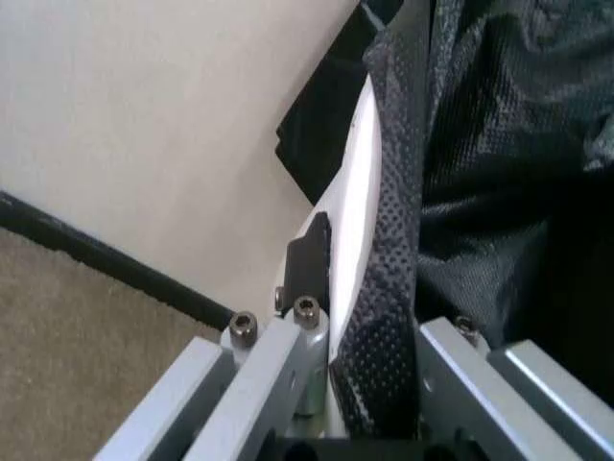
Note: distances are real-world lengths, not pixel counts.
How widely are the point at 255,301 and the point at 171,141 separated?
0.914 ft

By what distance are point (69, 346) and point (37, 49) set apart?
301 mm

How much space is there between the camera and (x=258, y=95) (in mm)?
375

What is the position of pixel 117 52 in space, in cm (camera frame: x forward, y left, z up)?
(34.1, 20.8, 15.1)

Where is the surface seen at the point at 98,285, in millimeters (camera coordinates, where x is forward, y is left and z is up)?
(509, 341, -64)

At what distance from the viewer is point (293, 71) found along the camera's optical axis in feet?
1.183

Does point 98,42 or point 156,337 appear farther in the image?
point 156,337

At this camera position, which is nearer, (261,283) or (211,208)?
(211,208)

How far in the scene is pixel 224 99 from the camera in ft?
1.231

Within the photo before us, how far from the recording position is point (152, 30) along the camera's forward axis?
0.330 meters

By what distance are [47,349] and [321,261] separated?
50.3 centimetres

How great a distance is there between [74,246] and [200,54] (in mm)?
329

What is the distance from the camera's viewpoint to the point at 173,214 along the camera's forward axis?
0.467 meters

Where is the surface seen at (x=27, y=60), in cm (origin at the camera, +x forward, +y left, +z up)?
(34.1, 30.8, 14.5)

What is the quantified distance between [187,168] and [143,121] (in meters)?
0.069

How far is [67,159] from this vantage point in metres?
0.409

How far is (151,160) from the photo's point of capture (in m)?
0.417

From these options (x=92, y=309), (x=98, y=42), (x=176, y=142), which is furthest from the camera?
(x=92, y=309)

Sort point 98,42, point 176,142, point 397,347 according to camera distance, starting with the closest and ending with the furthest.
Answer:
point 397,347, point 98,42, point 176,142

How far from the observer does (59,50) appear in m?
0.337

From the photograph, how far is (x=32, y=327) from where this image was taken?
429 mm

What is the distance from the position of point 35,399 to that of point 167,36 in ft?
1.264

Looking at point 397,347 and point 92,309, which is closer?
point 397,347
